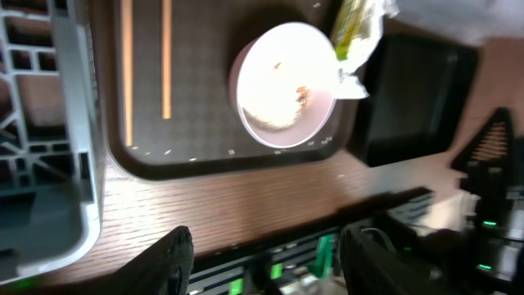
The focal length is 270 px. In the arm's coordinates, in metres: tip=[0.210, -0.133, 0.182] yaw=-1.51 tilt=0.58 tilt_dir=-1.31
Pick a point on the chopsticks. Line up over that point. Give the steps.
Chopsticks: pixel (127, 74)
Going straight down, the gripper lands at: (153, 125)
Error right in the picture ≈ -0.015 m
Error up in the picture ≈ 0.046 m
Picture right, in the arm's axes = (cos(yaw), sin(yaw)) = (cos(-1.51), sin(-1.51)) = (0.061, -0.998)
Picture up, in the arm's axes = (-sin(yaw), cos(yaw)) = (0.998, 0.061)
Move = error right × picture right + error up × picture up = -0.015 × (0.061, -0.998) + 0.046 × (0.998, 0.061) = (0.045, 0.018) m
New position = tip + move = (0.210, -0.133) + (0.045, 0.018) = (0.255, -0.115) m
Distance to move = √(0.045² + 0.018²) = 0.048 m
Already lined up (within 0.02 m)? 0.048 ≥ 0.02, so no
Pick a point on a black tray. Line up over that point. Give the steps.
Black tray: pixel (406, 90)
Going straight down, the gripper lands at: (153, 125)
Error right in the picture ≈ 0.389 m
Error up in the picture ≈ 0.008 m
Picture right, in the arm's axes = (cos(yaw), sin(yaw)) = (cos(-1.51), sin(-1.51)) = (0.061, -0.998)
Picture up, in the arm's axes = (-sin(yaw), cos(yaw)) = (0.998, 0.061)
Move = error right × picture right + error up × picture up = 0.389 × (0.061, -0.998) + 0.008 × (0.998, 0.061) = (0.032, -0.388) m
New position = tip + move = (0.210, -0.133) + (0.032, -0.388) = (0.242, -0.521) m
Distance to move = √(0.032² + (-0.388)²) = 0.389 m
Already lined up (within 0.02 m)? 0.389 ≥ 0.02, so no
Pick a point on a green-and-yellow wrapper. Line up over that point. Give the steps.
Green-and-yellow wrapper: pixel (355, 33)
Going straight down, the gripper lands at: (153, 125)
Error right in the picture ≈ 0.201 m
Error up in the picture ≈ 0.084 m
Picture right, in the arm's axes = (cos(yaw), sin(yaw)) = (cos(-1.51), sin(-1.51)) = (0.061, -0.998)
Picture up, in the arm's axes = (-sin(yaw), cos(yaw)) = (0.998, 0.061)
Move = error right × picture right + error up × picture up = 0.201 × (0.061, -0.998) + 0.084 × (0.998, 0.061) = (0.096, -0.195) m
New position = tip + move = (0.210, -0.133) + (0.096, -0.195) = (0.306, -0.328) m
Distance to move = √(0.096² + (-0.195)²) = 0.217 m
Already lined up (within 0.02 m)? 0.217 ≥ 0.02, so no
